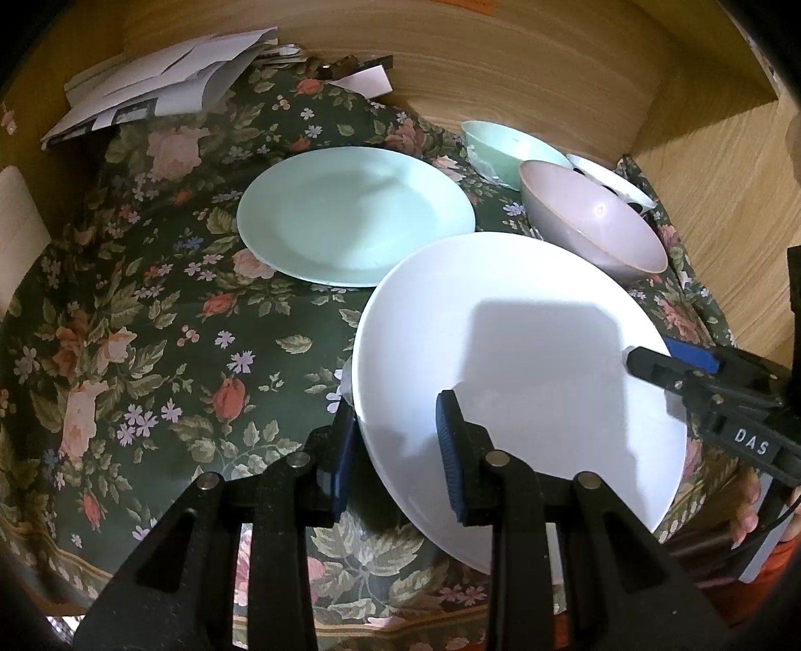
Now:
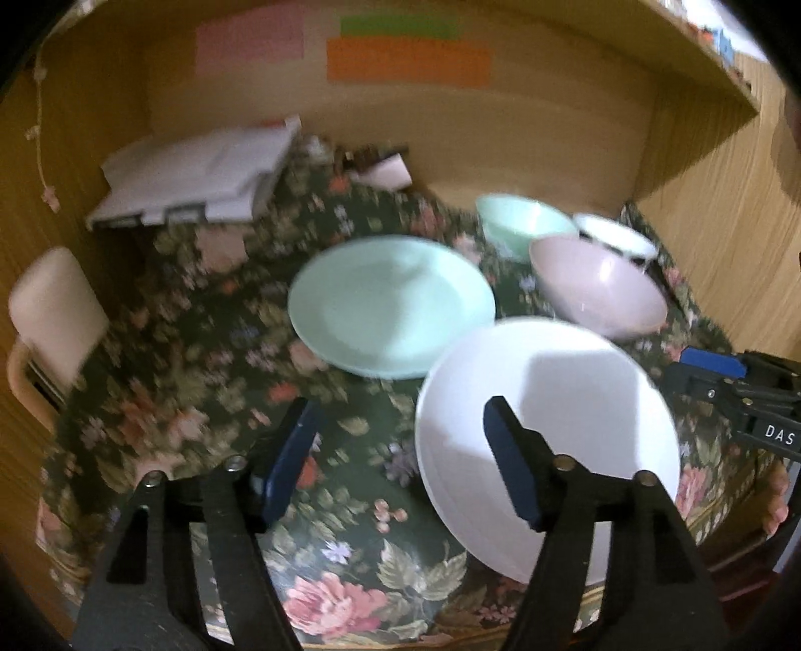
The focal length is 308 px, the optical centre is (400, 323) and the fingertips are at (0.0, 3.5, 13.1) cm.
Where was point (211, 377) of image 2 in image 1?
[146, 292]
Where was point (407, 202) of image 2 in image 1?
[385, 110]
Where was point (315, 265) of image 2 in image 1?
[275, 172]
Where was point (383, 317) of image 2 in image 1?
[344, 226]
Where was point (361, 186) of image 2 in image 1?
[333, 87]
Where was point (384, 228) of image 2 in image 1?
[356, 135]
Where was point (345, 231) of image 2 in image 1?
[312, 136]
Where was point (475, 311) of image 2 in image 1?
[452, 226]
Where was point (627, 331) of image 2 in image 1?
[622, 268]
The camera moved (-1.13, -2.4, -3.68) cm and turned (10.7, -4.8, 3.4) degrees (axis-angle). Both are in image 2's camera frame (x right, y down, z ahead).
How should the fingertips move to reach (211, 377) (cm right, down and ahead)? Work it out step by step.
Same point in image 1: (146, 292)
Lens distortion: too large to triangulate
Estimated depth ≈ 20.8 cm
Right of the camera ≈ -15.0 cm
Down from the camera ≈ 4.3 cm
Offset = (right, down, depth) − fingertips = (-15.0, 4.3, 20.8) − (0.0, 3.5, 13.1) = (-15.0, 0.8, 7.7) cm
Would closing now pinch that exact spot? no
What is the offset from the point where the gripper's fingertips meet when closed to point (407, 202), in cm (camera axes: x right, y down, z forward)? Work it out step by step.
Same point in image 1: (385, 110)
Lens distortion: too large to triangulate
Estimated depth ≈ 32.6 cm
Right of the camera ≈ 0.8 cm
Down from the camera ≈ -13.6 cm
Offset = (right, down, depth) − fingertips = (0.8, -13.6, 32.6) − (0.0, 3.5, 13.1) = (0.8, -17.1, 19.5) cm
Would closing now pinch that exact spot? no
